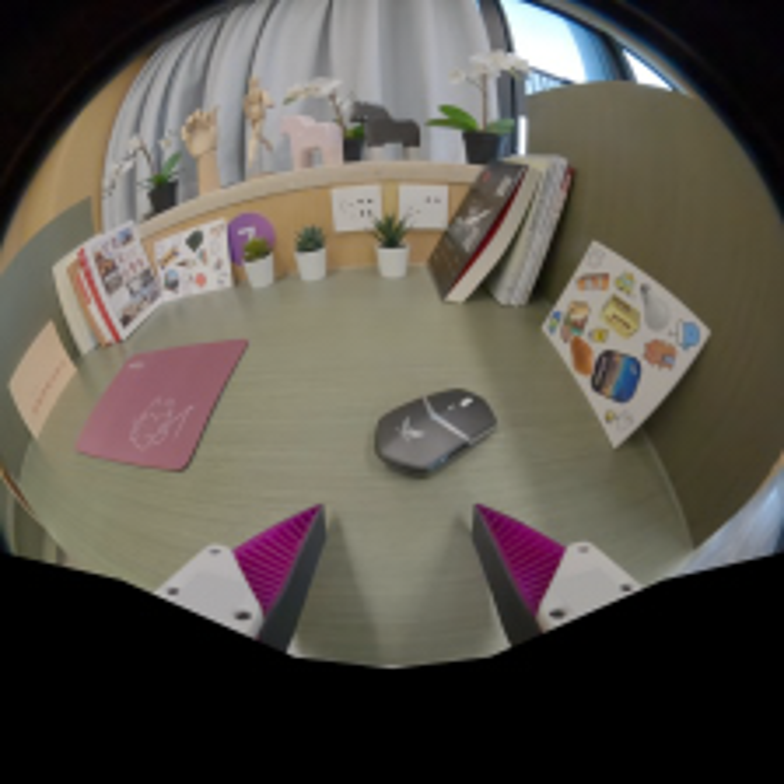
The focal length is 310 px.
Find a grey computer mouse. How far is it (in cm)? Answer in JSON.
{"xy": [421, 435], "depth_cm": 21.9}
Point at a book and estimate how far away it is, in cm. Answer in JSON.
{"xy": [495, 208], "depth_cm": 35.2}
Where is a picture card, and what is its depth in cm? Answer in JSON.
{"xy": [617, 334], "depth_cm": 24.9}
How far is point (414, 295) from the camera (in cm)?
45.8
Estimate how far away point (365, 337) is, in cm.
37.1
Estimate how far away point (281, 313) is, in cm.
43.3
